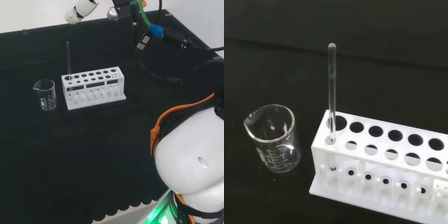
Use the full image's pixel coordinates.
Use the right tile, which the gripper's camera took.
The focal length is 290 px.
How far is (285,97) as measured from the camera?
586 millimetres

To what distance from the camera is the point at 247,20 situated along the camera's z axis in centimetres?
76.0

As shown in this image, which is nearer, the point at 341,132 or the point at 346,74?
the point at 341,132

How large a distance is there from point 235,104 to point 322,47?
0.239 meters

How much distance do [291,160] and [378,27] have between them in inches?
16.91

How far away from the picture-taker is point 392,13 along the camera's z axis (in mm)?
764

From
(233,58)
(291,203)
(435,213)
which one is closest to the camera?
(435,213)

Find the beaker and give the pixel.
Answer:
(278, 145)

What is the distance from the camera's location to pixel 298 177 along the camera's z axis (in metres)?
0.472

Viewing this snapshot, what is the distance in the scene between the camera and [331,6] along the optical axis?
0.793 meters

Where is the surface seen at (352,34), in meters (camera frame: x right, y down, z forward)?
(0.041, -0.189, 0.711)

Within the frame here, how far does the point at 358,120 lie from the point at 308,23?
411 mm

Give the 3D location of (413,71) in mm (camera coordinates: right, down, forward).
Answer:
(167, -89, 623)

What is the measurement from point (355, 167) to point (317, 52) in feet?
1.026

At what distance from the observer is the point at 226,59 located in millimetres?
663

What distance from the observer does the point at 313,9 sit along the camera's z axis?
784 mm

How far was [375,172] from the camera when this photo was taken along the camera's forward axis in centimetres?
46.5

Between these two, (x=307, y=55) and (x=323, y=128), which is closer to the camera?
(x=323, y=128)
